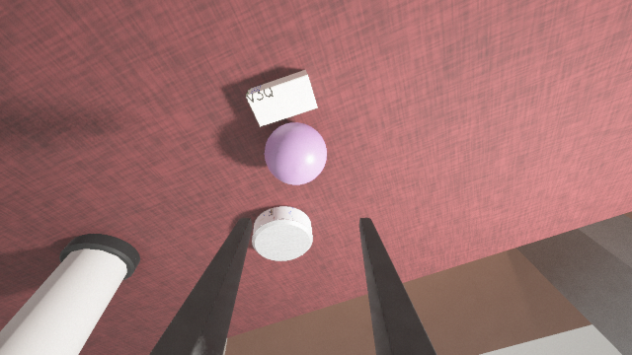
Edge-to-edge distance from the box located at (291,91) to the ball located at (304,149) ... 6 mm
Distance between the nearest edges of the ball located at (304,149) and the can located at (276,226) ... 67 mm
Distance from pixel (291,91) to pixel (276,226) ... 173 mm
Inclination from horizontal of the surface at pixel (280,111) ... 0 degrees
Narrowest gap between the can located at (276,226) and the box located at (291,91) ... 128 mm
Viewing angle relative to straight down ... 35 degrees
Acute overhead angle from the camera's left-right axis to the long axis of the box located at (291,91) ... 17 degrees
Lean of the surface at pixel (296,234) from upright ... 90 degrees
